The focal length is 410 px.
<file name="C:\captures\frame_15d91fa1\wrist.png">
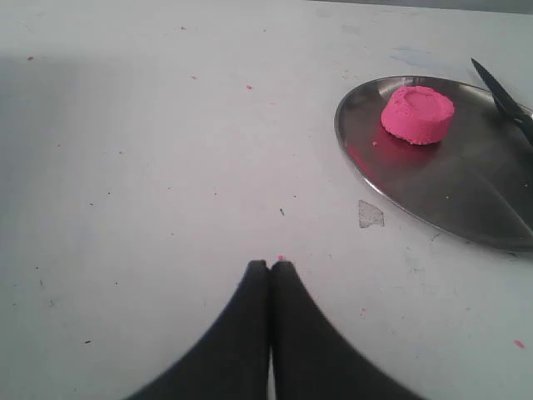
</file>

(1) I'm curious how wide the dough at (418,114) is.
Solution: 2.5 in
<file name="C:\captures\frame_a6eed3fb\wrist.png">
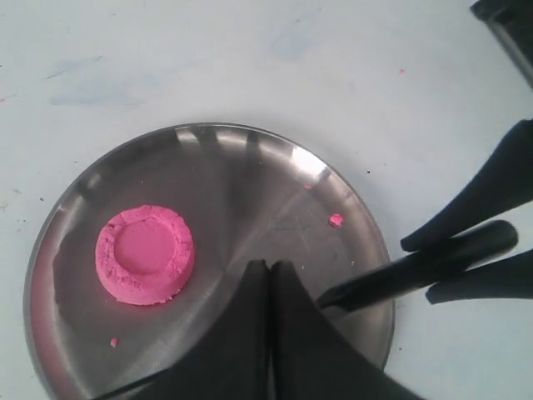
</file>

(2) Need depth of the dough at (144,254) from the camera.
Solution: 11.1 in
